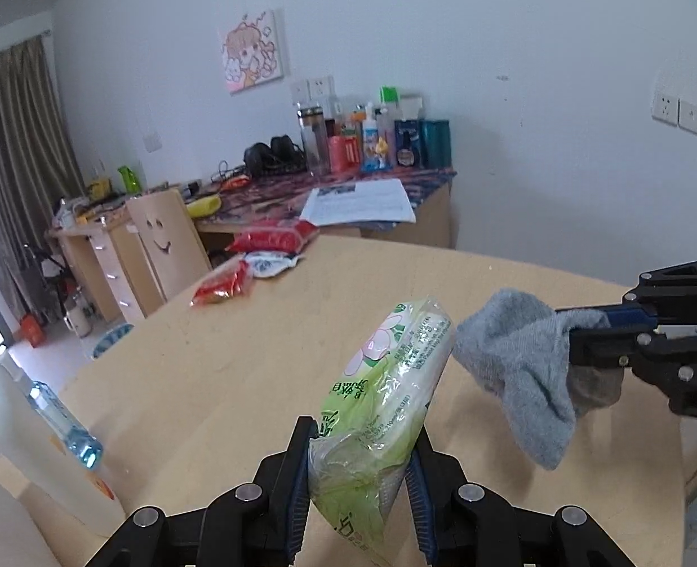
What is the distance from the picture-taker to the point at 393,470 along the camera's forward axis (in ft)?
0.28

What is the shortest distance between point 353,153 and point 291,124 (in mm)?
346

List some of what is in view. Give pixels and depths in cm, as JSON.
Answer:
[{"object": "desk", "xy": [276, 196], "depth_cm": 84.2}]

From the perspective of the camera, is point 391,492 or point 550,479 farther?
point 550,479

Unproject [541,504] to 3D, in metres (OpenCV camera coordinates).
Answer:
(0.113, 0.124, 0.148)

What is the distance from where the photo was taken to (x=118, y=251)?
126.8cm

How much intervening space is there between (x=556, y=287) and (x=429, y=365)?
325mm

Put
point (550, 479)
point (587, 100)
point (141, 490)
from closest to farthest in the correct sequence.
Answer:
point (550, 479) < point (141, 490) < point (587, 100)

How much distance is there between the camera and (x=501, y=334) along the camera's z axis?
146mm

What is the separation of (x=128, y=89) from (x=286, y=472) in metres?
2.33

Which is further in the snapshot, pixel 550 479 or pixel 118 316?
pixel 118 316

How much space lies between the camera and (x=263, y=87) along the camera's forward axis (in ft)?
3.80

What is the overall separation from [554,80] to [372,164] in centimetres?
58.7

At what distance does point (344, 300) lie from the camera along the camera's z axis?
37.1 centimetres

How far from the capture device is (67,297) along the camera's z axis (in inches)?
76.13

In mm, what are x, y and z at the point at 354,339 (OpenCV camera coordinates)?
(5, 50, 312)

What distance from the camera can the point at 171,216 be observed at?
775 mm

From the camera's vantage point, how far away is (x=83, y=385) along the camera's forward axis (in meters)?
0.30
